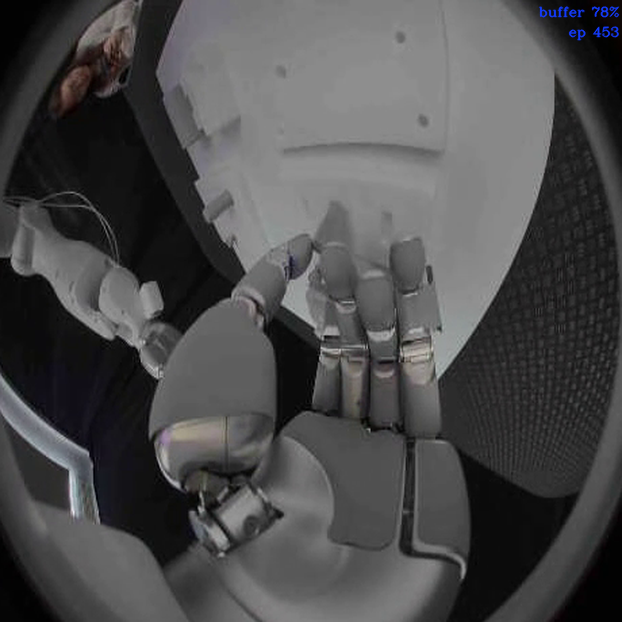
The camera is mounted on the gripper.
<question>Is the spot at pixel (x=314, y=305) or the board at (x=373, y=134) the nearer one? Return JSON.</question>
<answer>{"value": "board at (x=373, y=134)"}</answer>
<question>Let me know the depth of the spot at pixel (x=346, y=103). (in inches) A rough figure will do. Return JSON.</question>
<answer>{"value_in": 3}</answer>
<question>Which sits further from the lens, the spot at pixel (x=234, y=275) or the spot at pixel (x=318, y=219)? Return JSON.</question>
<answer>{"value": "spot at pixel (x=234, y=275)"}</answer>
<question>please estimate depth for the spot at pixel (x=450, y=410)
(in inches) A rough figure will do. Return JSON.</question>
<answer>{"value_in": 7}</answer>
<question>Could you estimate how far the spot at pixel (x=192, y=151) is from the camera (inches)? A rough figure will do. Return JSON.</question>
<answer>{"value_in": 8}</answer>
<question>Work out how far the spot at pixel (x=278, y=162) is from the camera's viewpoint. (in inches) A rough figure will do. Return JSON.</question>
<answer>{"value_in": 5}</answer>
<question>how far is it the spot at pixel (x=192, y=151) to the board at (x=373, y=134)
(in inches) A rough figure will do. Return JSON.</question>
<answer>{"value_in": 11}</answer>
